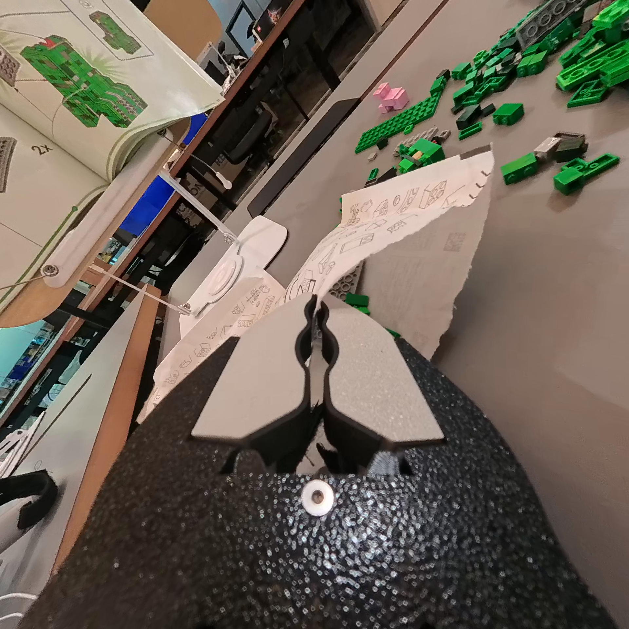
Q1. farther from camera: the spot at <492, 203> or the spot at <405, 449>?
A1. the spot at <492, 203>

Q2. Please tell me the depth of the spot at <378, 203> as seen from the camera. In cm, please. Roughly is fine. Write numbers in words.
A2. seventeen centimetres

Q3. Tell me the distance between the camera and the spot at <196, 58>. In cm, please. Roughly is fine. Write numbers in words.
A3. one hundred twenty-two centimetres

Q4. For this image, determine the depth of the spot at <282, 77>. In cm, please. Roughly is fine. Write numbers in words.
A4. one hundred thirty-seven centimetres

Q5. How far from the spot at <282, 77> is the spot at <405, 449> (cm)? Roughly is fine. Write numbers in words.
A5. one hundred eighty-two centimetres

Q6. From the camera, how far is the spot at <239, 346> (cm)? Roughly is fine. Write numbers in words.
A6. nine centimetres

